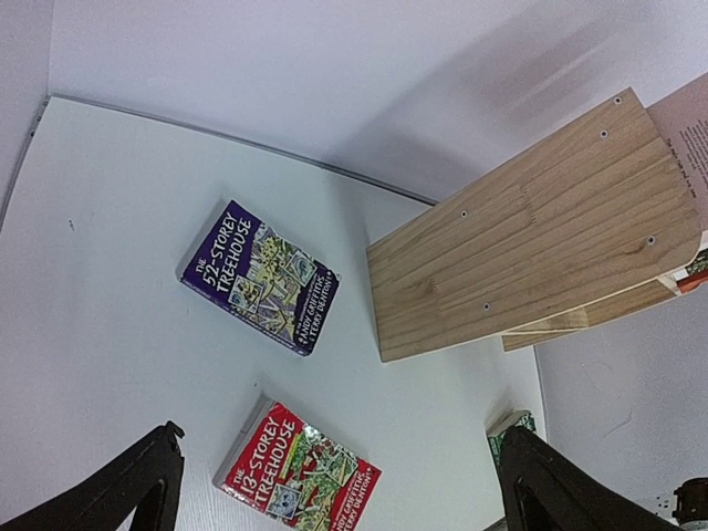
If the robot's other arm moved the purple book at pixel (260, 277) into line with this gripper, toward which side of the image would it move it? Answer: right
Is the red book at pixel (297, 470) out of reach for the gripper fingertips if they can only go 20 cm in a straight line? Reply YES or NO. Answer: YES
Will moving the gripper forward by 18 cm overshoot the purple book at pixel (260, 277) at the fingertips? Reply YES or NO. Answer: NO
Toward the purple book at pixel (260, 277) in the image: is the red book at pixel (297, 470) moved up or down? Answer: up
